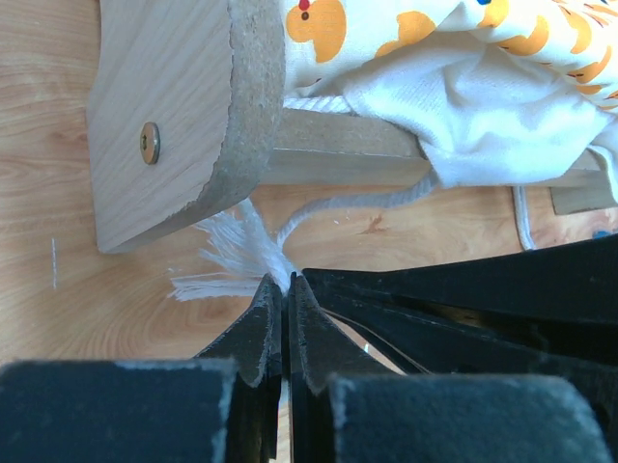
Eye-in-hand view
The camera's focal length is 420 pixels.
Based on this photo, what's the distance between the spot at pixel (x=96, y=134) and the spot at pixel (x=615, y=240)?
1. 108 millimeters
2. 183 millimeters

2

The spot at pixel (x=335, y=229) — depth?
1. 624 millimeters
2. 284 millimeters
3. 1370 millimeters
4. 3007 millimeters

2

Tell me the distance from the camera to the spot at pixel (x=33, y=328).
1. 173 millimeters
2. 431 millimeters
3. 110 millimeters
4. 273 millimeters

1

More than 110 millimeters between the camera and the spot at pixel (x=214, y=230)?
1. No
2. Yes

2

What's the distance to the spot at pixel (x=123, y=205) from the camera position?
1. 99 millimeters
2. 222 millimeters
3. 148 millimeters
4. 66 millimeters

3

Work out which of the spot at pixel (x=96, y=134) and the spot at pixel (x=303, y=227) is closer to the camera.
1. the spot at pixel (x=96, y=134)
2. the spot at pixel (x=303, y=227)

1

Give me the range from the camera to the spot at pixel (x=615, y=240).
1. 65 millimeters
2. 96 millimeters

2

